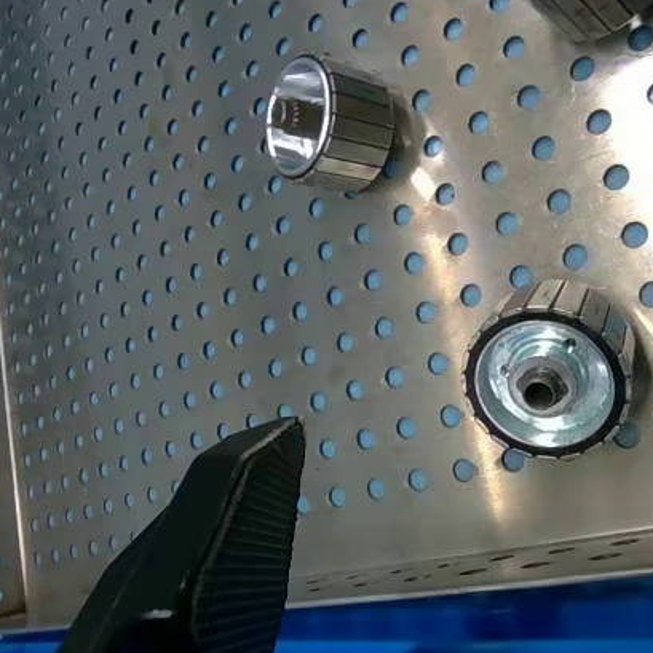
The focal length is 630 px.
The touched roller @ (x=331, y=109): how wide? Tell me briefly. It's about 0.036 metres across.
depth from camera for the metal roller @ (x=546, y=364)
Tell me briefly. That's 0.136 metres.
